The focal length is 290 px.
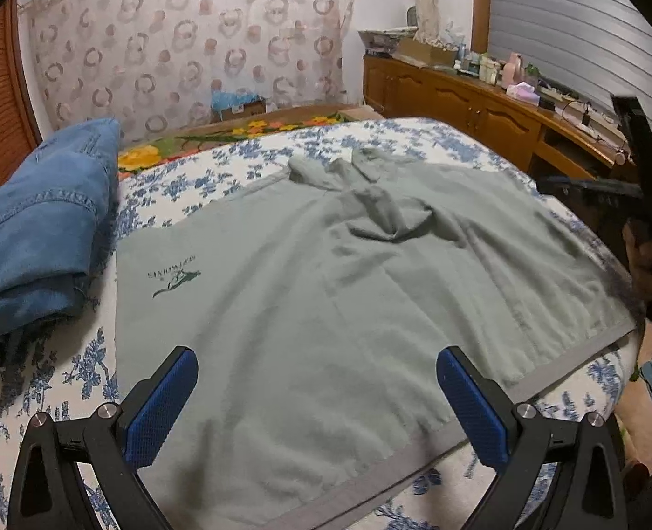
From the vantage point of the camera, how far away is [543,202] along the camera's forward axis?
285 mm

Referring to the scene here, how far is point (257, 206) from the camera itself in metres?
0.262

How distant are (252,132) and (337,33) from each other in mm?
1318

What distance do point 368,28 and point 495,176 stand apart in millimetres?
2215

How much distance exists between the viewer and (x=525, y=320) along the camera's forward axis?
16.8 centimetres

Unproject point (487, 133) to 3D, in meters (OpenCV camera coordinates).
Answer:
(0.849, -0.690, 1.223)

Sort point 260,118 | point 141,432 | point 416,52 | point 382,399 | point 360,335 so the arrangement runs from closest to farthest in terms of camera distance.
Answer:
point 141,432
point 382,399
point 360,335
point 260,118
point 416,52

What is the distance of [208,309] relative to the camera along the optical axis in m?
0.181

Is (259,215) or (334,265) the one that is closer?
(334,265)

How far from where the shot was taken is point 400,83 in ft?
5.469

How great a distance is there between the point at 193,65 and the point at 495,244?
2.062 m

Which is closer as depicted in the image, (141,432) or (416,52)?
(141,432)

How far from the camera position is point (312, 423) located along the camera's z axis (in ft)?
0.436

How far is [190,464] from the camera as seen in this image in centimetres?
11.1

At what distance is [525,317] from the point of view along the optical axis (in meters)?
0.170

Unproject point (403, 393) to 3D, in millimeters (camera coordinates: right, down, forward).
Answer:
(43, 70, 144)

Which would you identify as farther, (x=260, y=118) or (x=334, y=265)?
(x=260, y=118)

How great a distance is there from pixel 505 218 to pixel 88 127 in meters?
0.473

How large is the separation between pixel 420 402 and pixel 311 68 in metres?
2.228

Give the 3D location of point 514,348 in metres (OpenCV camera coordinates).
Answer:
(0.124, 0.054, 0.155)

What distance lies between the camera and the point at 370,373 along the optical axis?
15.3 centimetres

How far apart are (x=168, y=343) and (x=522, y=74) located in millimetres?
1882

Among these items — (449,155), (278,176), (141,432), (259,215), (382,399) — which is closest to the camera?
(141,432)
